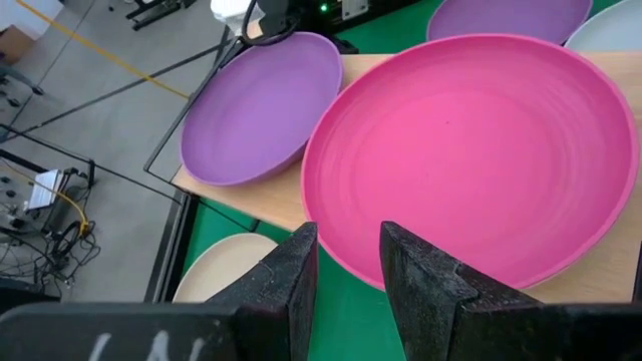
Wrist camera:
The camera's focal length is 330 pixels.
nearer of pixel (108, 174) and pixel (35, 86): pixel (108, 174)
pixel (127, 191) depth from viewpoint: 7 feet
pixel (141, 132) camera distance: 8 feet
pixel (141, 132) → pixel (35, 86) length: 8 feet
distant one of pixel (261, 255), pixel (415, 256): pixel (261, 255)
